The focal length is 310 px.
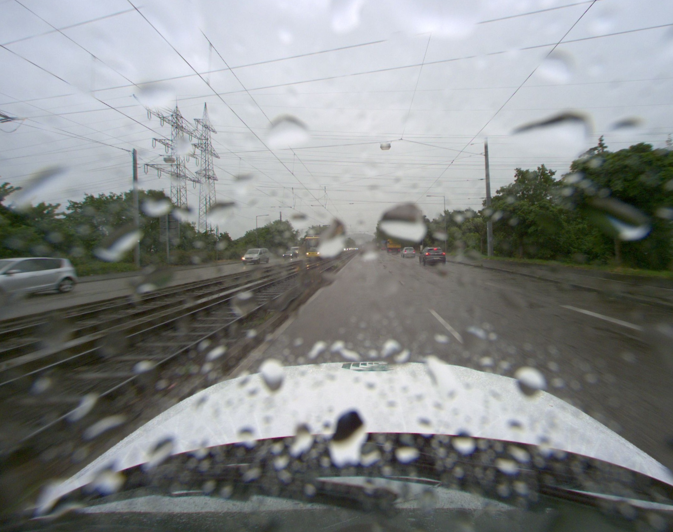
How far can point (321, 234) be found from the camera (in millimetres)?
41872

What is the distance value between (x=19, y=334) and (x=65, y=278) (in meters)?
9.27

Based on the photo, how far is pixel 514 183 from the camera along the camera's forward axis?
28696mm

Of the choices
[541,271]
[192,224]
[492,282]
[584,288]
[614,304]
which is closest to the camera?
[614,304]

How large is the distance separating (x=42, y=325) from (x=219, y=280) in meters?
10.0

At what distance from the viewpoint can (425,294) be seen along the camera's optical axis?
938cm

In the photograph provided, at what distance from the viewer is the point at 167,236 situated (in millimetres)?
36217

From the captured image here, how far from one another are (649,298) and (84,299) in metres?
17.7

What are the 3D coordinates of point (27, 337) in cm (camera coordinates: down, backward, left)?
(146, -723, 645)

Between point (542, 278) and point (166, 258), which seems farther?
point (166, 258)

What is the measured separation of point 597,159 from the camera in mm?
12113

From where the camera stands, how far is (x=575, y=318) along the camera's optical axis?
5.80 meters

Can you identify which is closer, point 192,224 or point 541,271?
point 541,271

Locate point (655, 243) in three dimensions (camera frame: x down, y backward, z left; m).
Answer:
(-1.13, -14.72, -16.72)

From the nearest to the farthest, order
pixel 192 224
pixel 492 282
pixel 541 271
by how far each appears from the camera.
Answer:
pixel 492 282 < pixel 541 271 < pixel 192 224

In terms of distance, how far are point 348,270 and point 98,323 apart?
523 inches

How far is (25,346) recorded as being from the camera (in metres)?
6.49

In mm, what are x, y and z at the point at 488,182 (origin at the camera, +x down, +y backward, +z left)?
(-7790, -27590, -14479)

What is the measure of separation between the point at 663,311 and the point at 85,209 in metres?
47.0

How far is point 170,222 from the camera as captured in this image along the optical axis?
1427 inches

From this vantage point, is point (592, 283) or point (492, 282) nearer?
point (592, 283)

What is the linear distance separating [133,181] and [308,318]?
31.8 m

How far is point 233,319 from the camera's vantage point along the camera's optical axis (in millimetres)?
7783
